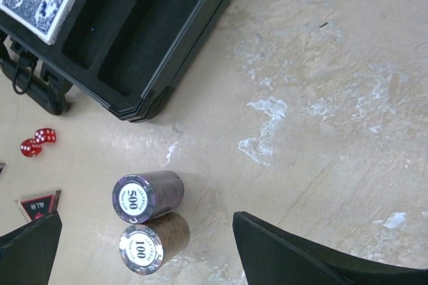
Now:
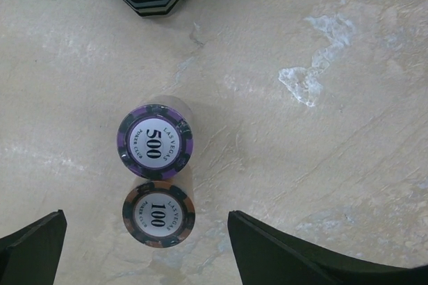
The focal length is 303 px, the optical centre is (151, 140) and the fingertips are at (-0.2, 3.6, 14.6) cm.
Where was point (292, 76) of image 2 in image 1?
[247, 144]
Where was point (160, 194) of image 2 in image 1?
[139, 233]
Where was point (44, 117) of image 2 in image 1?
[90, 193]
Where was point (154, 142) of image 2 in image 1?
[133, 198]
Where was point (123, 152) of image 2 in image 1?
[116, 207]
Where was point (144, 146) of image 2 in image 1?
[127, 201]
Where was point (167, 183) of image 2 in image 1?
[143, 226]
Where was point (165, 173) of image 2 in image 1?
[141, 218]
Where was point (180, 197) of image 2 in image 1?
[152, 235]
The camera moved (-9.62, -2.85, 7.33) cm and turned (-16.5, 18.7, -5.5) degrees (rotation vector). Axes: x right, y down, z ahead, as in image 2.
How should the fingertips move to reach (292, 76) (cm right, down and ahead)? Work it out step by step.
Match in image 1: (247, 144)
Lens distortion: small
Without the rotation = (247, 144) rotated by (16.5, -18.7, 5.5) degrees = (149, 60)
Disparity in x = 149 − 292 = -143 px
Pixels from centre = 149 − 151 = -2 px
Depth = (focal length × move right − pixels from centre × move ahead) ÷ disparity = (303 × (-9.62) − (-2) × 7.33) ÷ (-143) = (-2914.86 − (-14.66)) ÷ (-143) = -2900.2 ÷ (-143) = 20.3 cm
Right of the camera = (x − centre x) × depth ÷ focal length = (292 − 151) × 20.3 ÷ 303 = 9.4 cm
Down from the camera = (y − centre y) × depth ÷ focal length = (76 − 140) × 20.3 ÷ 303 = -4.3 cm
From the fingertips = (right, down, depth) − fingertips = (9.4, -4.3, 20.3) − (-0.2, 3.6, 14.6) = (9.6, -7.9, 5.7) cm
Between the fingers? no
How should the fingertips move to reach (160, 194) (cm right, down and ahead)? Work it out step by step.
Match in image 1: (139, 233)
Lens distortion: small
Without the rotation = (139, 233) rotated by (16.5, -18.7, 5.5) degrees = (32, 139)
Disparity in x = 32 − 160 = -128 px
Pixels from centre = 32 − 151 = -119 px
Depth = (focal length × move right − pixels from centre × move ahead) ÷ disparity = (303 × (-9.62) − (-119) × 7.33) ÷ (-128) = (-2914.86 − (-872.27)) ÷ (-128) = -2042.59 ÷ (-128) = 16.0 cm
Right of the camera = (x − centre x) × depth ÷ focal length = (160 − 151) × 16.0 ÷ 303 = 0.5 cm
Down from the camera = (y − centre y) × depth ÷ focal length = (194 − 140) × 16.0 ÷ 303 = 2.9 cm
From the fingertips = (right, down, depth) − fingertips = (0.5, 2.9, 16.0) − (-0.2, 3.6, 14.6) = (0.7, -0.7, 1.4) cm
Between the fingers? maybe
